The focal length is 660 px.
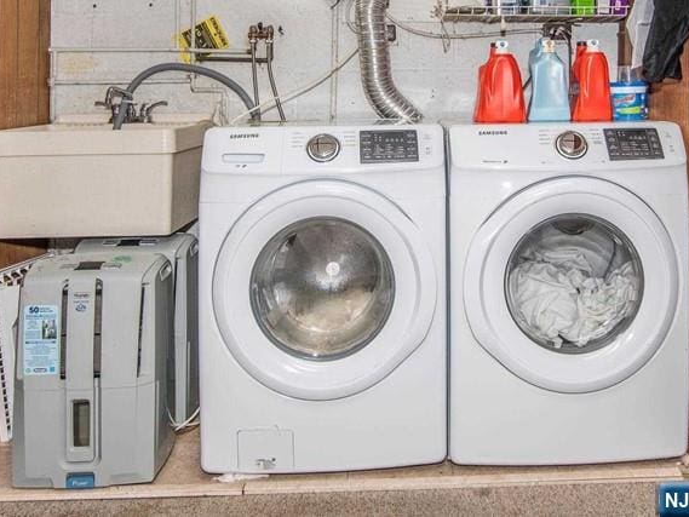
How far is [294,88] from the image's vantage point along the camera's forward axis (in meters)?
2.49

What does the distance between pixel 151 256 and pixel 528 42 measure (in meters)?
1.63

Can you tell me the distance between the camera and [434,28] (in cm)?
248

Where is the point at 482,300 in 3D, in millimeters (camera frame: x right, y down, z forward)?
(348, 107, 1656)

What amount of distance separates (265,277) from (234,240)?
0.56 feet

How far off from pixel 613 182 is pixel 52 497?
163 cm

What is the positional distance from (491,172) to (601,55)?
24.3 inches

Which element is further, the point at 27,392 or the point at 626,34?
the point at 626,34

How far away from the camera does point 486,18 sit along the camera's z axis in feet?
7.65

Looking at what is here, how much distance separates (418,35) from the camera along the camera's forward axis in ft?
8.15

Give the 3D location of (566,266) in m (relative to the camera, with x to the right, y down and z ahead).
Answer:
(0.64, 0.02, 1.90)

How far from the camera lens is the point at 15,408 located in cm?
169

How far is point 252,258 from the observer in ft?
5.44

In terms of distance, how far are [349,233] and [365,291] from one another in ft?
0.56

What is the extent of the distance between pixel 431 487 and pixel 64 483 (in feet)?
3.08

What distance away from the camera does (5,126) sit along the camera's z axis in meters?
2.09

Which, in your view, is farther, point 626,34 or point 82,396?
point 626,34

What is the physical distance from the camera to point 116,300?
5.47ft

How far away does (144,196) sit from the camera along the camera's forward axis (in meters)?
1.87

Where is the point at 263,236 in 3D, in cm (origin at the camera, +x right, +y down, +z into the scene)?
(-20, -5, 166)

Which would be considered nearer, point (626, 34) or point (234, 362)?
point (234, 362)
